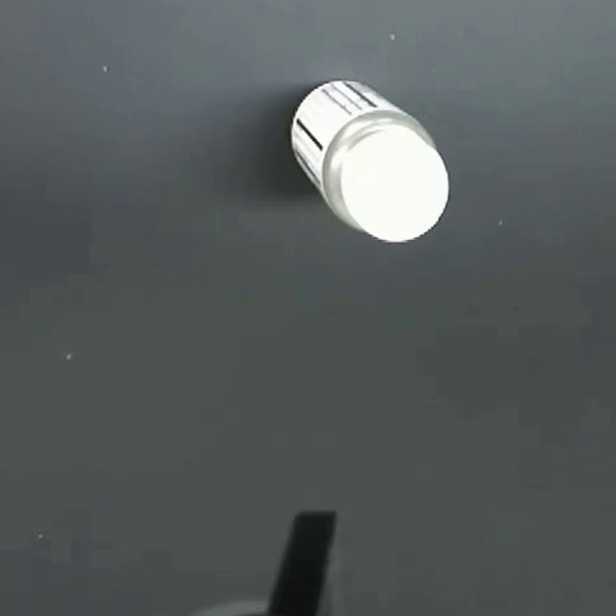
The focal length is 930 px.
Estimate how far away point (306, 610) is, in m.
0.124
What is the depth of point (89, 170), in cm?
42.7
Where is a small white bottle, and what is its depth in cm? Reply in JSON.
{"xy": [362, 147], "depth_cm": 36.4}
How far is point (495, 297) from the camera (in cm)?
52.0
